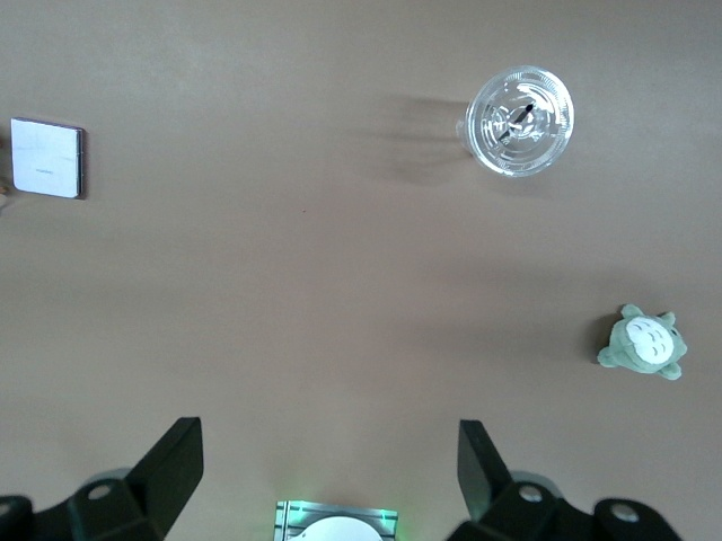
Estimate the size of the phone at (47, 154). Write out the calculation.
True size ≈ 8.8 cm
Edges: (45, 195), (49, 122)
Size in the image = sqrt((49 - 45)^2 + (195 - 122)^2) = 73 px
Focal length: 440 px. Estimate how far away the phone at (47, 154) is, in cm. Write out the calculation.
Distance = focal length * true size / size in the image = 440 * 8.8 / 73 = 53.0 cm
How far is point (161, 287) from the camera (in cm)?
59.1
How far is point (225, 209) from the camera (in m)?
0.56
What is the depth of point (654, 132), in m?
0.54
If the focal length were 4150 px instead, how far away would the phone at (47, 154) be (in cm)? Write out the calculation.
Distance = focal length * true size / size in the image = 4150 * 8.8 / 73 = 500.3 cm
